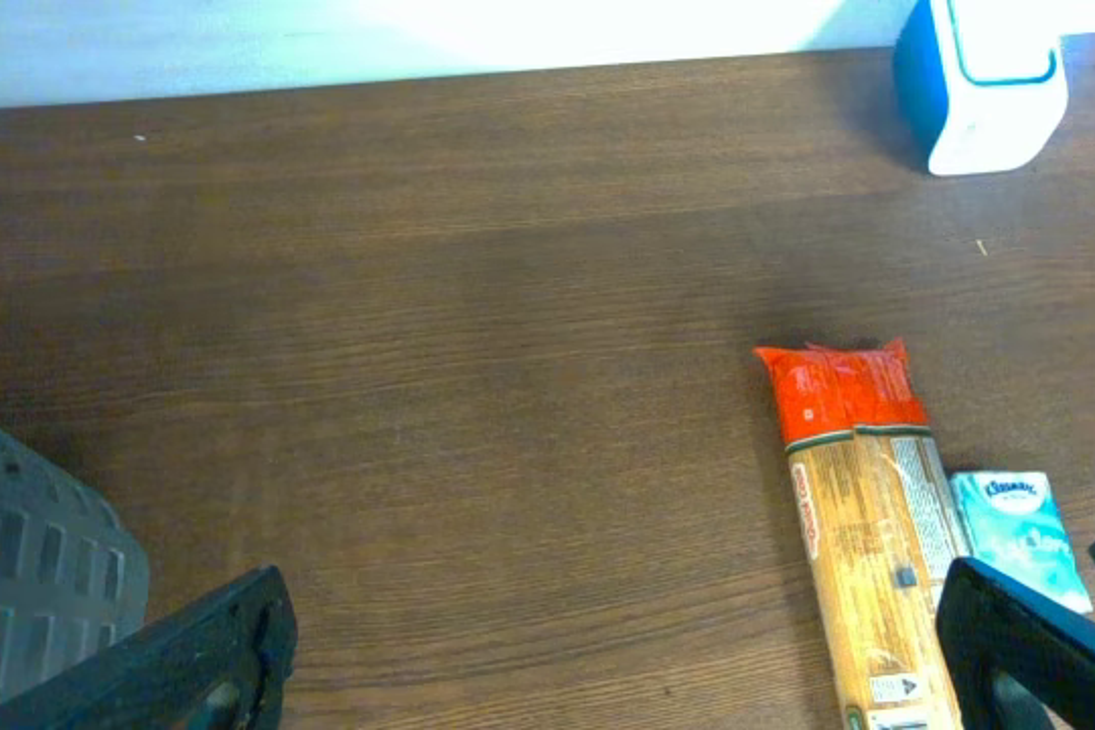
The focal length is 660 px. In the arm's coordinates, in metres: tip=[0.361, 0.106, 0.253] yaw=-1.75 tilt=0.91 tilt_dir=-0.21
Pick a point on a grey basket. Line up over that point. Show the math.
Grey basket: pixel (57, 558)
Spot straight below the gripper: (592, 664)
Offset right in the picture ≈ -0.214 m
Offset up in the picture ≈ 0.031 m
Picture right, in the arm's axes = (cos(yaw), sin(yaw)) = (cos(-1.75), sin(-1.75)) = (-0.178, -0.984)
Picture up, in the arm's axes = (-sin(yaw), cos(yaw)) = (0.984, -0.178)
Move = offset right · picture right + offset up · picture up = -0.214 · (-0.178, -0.984) + 0.031 · (0.984, -0.178) = (0.069, 0.205) m
New position = tip + move = (0.361, 0.106) + (0.069, 0.205) = (0.430, 0.311) m
Length of the move = √(0.069² + 0.205²) = 0.216 m
Lined up before the move (within 0.02 m)? 0.216 ≥ 0.02, so no
